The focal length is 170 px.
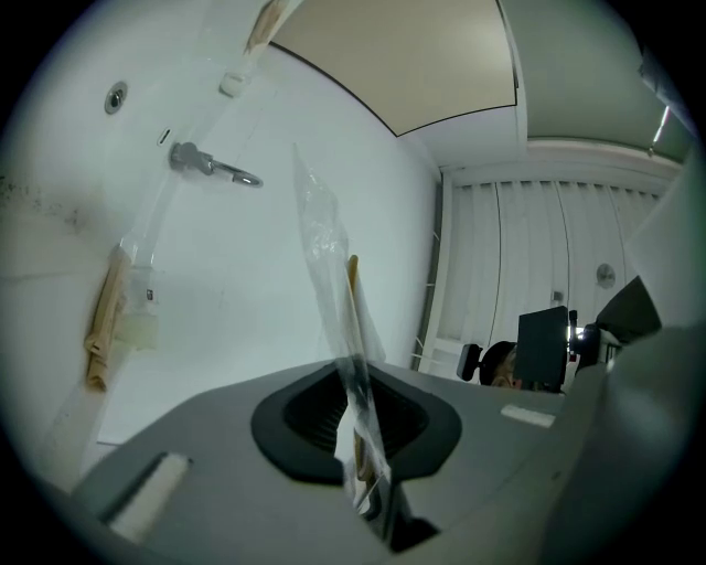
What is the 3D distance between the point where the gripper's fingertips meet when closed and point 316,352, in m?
0.659

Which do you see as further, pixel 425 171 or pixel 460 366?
pixel 425 171

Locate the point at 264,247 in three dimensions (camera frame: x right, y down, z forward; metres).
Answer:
(-0.285, -0.106, 0.498)

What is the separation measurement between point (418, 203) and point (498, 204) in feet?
3.291

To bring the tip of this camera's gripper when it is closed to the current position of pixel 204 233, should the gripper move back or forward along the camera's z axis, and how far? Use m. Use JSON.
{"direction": "forward", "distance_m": 0.252}

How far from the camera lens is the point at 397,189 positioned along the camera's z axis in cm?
107.0

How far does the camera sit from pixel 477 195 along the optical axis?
1.537m

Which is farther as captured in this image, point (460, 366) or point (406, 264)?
point (406, 264)

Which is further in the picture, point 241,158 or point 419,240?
point 419,240

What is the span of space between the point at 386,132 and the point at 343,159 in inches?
23.30

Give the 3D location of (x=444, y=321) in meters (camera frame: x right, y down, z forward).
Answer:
(0.958, 0.432, 1.585)

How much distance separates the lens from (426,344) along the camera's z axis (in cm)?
152.1

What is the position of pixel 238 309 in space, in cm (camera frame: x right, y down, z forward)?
(-35.1, 9.0, 45.4)

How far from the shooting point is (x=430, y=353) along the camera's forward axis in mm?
1474

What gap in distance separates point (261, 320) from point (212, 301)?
170mm

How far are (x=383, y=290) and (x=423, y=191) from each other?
3.633 feet

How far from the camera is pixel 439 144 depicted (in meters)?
1.196

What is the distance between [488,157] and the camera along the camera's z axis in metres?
1.190

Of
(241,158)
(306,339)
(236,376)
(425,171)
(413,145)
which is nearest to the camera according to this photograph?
(241,158)

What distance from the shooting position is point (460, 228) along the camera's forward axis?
1.631m

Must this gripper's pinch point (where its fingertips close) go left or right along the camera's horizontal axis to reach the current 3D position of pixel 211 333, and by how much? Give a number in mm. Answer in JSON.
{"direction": "left", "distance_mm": 424}

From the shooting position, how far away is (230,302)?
433mm

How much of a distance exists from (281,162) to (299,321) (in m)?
0.595

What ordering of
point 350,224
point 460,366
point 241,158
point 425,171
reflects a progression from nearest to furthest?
point 460,366 < point 241,158 < point 350,224 < point 425,171

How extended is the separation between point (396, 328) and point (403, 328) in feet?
0.408

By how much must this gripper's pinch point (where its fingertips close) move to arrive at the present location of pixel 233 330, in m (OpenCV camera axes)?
(-0.378, 0.103, 0.333)

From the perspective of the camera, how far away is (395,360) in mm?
1289
